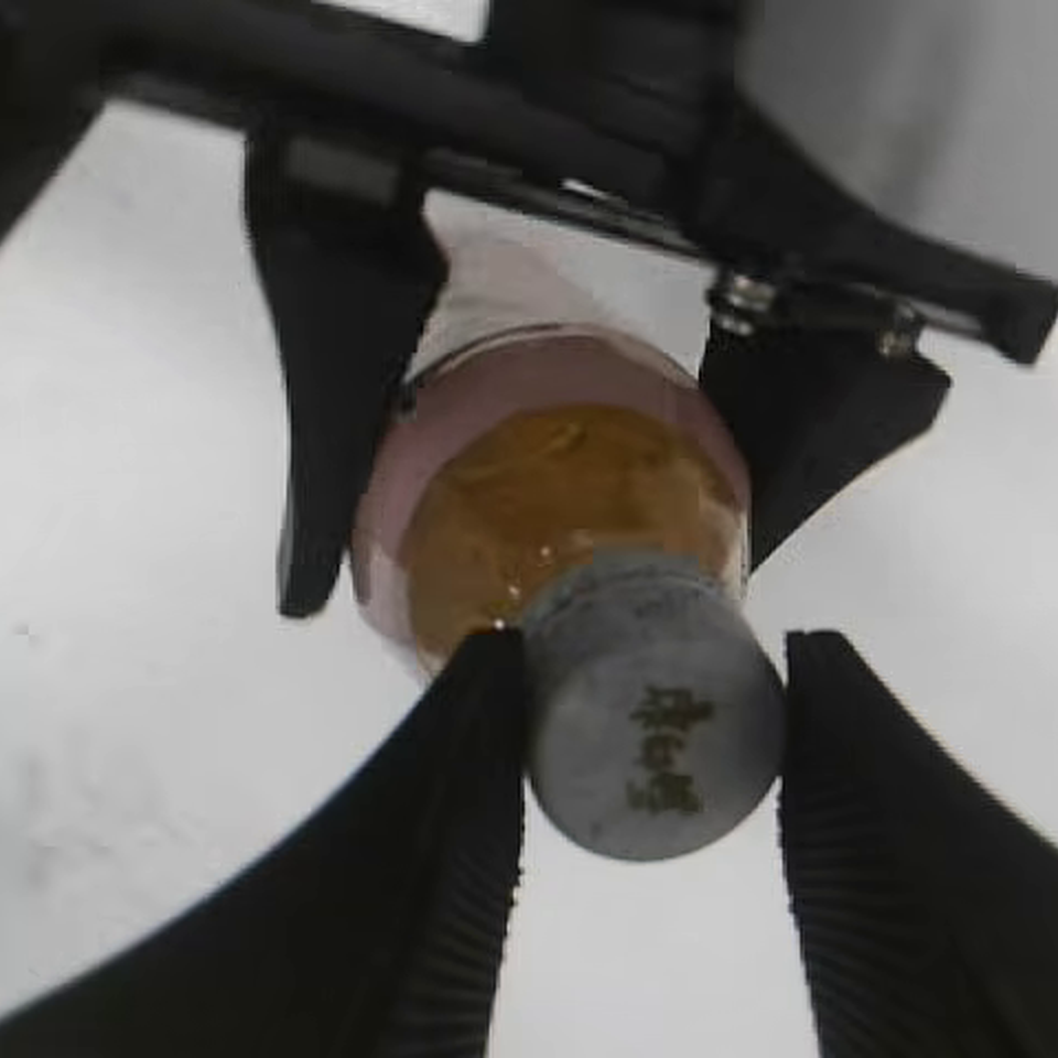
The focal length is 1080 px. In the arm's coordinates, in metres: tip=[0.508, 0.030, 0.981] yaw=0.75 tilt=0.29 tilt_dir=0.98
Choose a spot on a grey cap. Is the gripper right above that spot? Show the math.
Grey cap: at (660, 739)
Going straight down, the gripper lands at: (658, 714)
Offset right in the picture ≈ -0.004 m
Offset up in the picture ≈ 0.005 m (measured parallel to the ground, though from here the point appears below the landing spot)
Picture right, in the arm's axes = (cos(yaw), sin(yaw)) = (cos(0.75), sin(0.75)) = (0.732, 0.682)
Picture up, in the arm's axes = (-sin(yaw), cos(yaw)) = (-0.682, 0.732)
Move = offset right * picture right + offset up * picture up = -0.004 * (0.732, 0.682) + 0.005 * (-0.682, 0.732) = (-0.006, 0.001) m
Target = tip + move = (0.508, 0.030) + (-0.006, 0.001) = (0.502, 0.031) m
Length of the move = sqrt((-0.006)^2 + 0.001^2) = 0.006 m
Lined up (within 0.02 m)? 0.006 < 0.02, so yes
